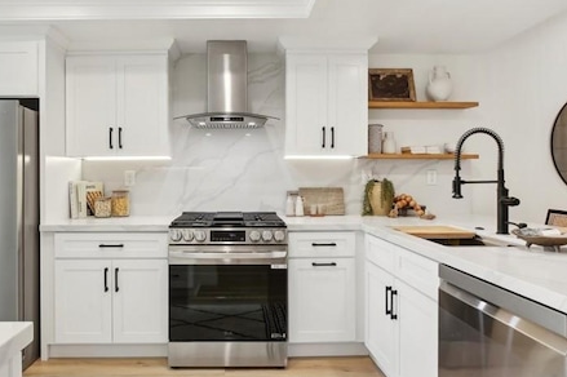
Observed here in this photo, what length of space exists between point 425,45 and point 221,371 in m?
2.94

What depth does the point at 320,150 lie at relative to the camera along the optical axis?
3.36 meters

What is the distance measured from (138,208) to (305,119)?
1578 mm

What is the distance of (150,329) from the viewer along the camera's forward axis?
2872mm

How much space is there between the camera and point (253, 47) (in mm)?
3392

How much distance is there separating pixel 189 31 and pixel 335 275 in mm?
2031

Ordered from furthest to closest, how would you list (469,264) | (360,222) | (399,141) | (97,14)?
(399,141) > (360,222) > (97,14) > (469,264)

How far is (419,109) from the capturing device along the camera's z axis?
3728 millimetres

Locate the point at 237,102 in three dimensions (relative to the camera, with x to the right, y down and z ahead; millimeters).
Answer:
(-374, -679, 3287)

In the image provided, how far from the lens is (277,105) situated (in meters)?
3.61

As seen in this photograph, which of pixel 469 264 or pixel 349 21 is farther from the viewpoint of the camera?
pixel 349 21

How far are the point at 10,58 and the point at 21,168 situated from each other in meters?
0.82

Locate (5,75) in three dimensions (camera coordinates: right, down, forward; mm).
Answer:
(-1944, -792, 2725)

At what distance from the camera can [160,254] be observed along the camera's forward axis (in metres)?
2.87

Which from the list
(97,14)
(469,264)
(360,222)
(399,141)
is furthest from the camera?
(399,141)

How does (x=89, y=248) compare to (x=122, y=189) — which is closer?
(x=89, y=248)

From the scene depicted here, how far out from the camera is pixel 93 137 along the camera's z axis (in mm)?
3125

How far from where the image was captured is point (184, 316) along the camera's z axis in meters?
2.80

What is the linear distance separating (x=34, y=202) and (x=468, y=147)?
11.5ft

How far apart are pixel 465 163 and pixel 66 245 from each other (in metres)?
3.29

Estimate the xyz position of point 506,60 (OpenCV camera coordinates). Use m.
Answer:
(1.82, -1.06, 3.68)

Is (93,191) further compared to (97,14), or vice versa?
(93,191)

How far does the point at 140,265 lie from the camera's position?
285 cm
